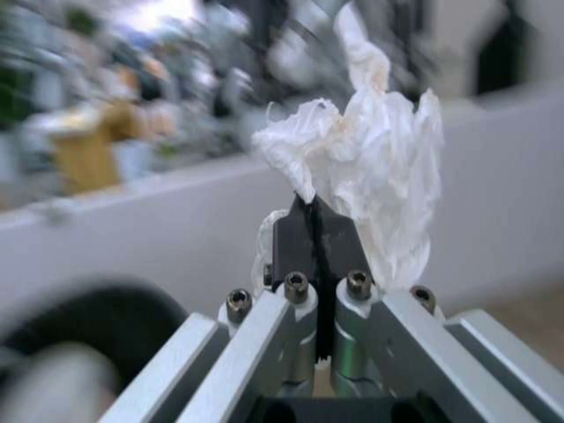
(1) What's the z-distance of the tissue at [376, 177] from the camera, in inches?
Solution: approximately 5.7 in
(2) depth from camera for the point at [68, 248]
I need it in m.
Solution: approximately 0.584 m
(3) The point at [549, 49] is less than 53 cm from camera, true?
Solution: nope
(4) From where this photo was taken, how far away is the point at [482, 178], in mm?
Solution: approximately 703 mm
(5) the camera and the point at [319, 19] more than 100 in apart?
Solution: nope
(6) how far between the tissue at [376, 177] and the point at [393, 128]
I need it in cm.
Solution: approximately 2.0 cm
